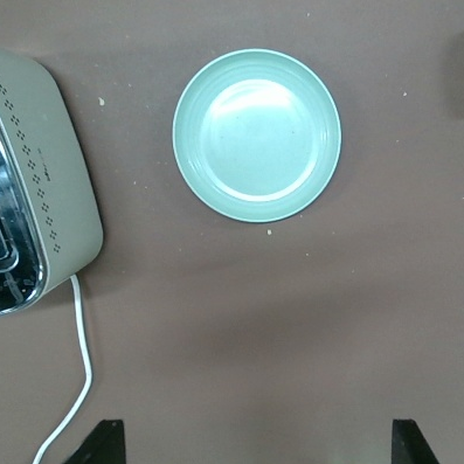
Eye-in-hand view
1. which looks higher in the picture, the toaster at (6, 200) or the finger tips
the toaster at (6, 200)
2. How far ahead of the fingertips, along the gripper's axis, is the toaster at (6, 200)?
22.4 centimeters
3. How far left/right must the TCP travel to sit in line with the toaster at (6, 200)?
22.9 centimeters left
